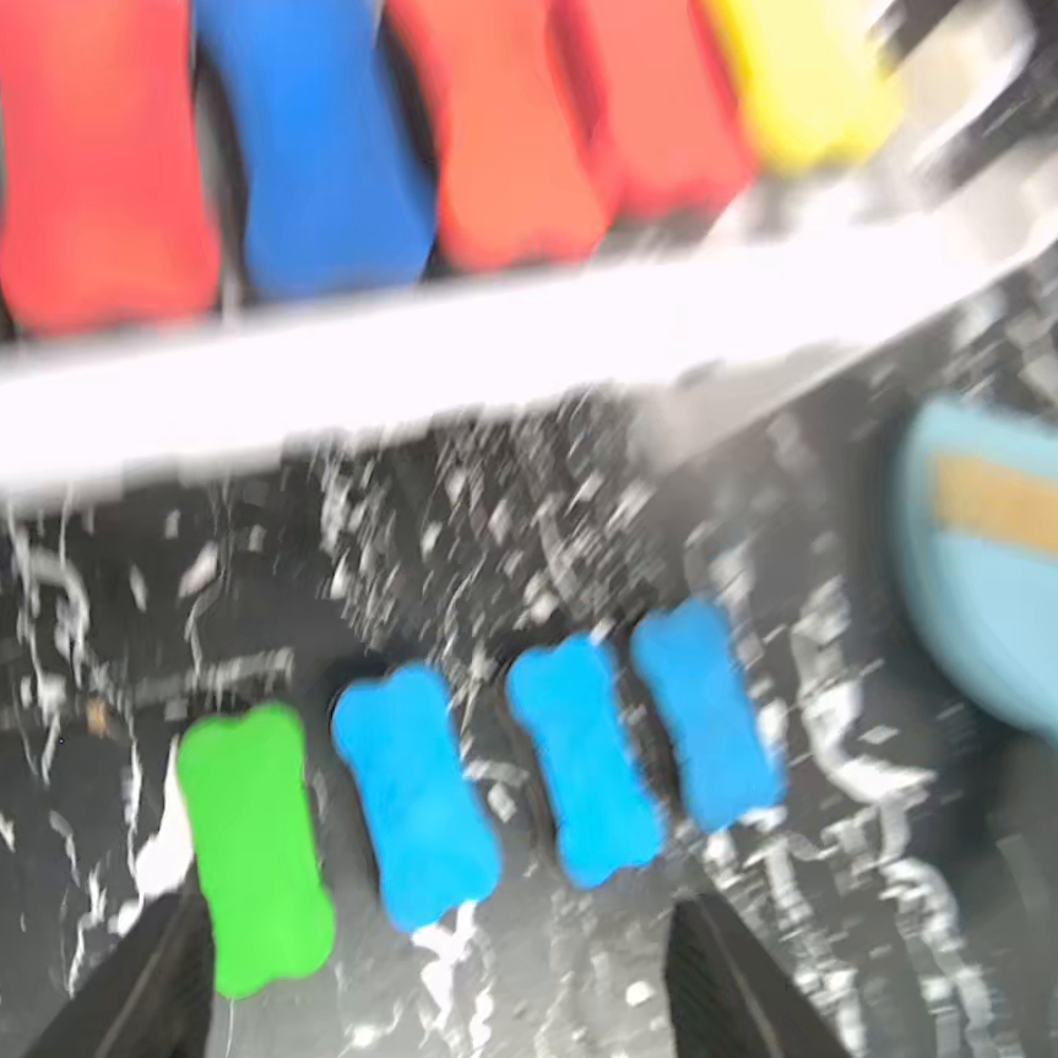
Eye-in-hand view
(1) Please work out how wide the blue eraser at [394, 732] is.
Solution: 3.3 cm.
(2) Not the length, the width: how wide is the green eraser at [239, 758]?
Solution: 3.4 cm.
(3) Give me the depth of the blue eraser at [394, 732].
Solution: 26.4 cm.
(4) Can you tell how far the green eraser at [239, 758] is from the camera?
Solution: 25.0 cm.
